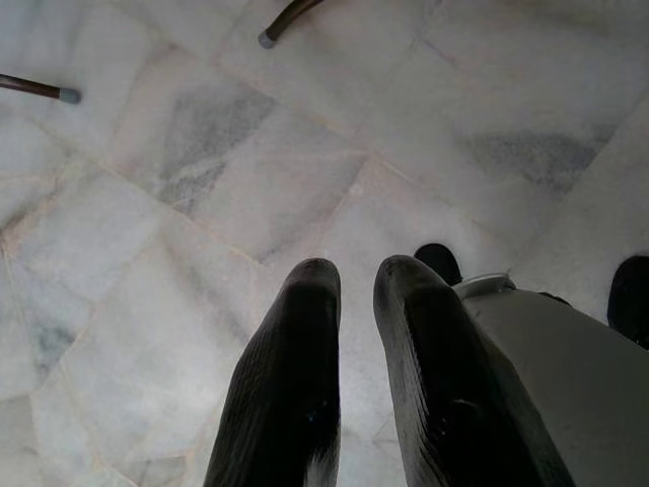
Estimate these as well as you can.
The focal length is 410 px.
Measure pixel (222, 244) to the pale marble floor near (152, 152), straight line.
Approximately 21.4 centimetres.
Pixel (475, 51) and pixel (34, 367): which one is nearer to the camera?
Should be pixel (475, 51).
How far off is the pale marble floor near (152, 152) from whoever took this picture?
Depth: 73.7 centimetres.
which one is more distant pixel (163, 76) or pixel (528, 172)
Pixel (163, 76) is deeper.
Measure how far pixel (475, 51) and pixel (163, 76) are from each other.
It comes to 53.4 centimetres.
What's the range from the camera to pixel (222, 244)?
The depth is 71.0 centimetres.
